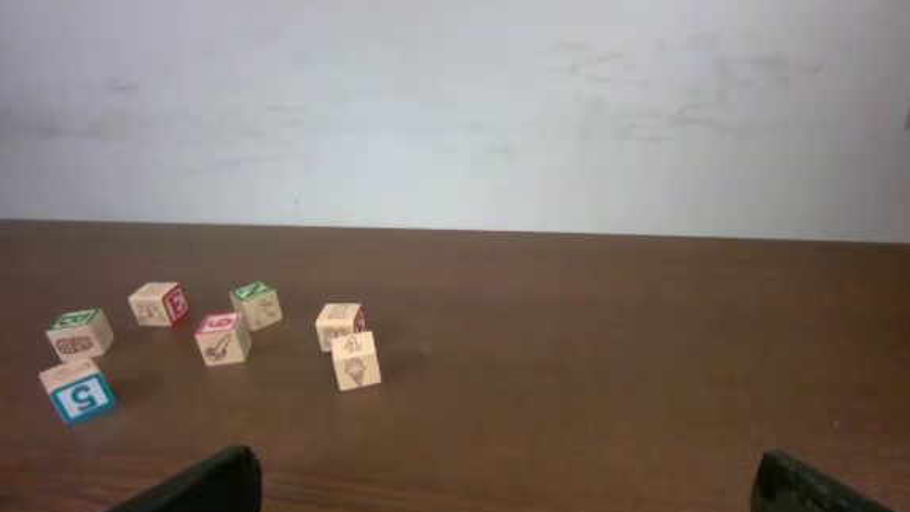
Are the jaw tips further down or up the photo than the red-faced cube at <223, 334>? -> down
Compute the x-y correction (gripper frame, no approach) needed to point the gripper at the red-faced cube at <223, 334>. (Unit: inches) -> left by 9 in, down by 5 in
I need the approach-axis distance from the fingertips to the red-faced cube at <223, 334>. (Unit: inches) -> 11 in
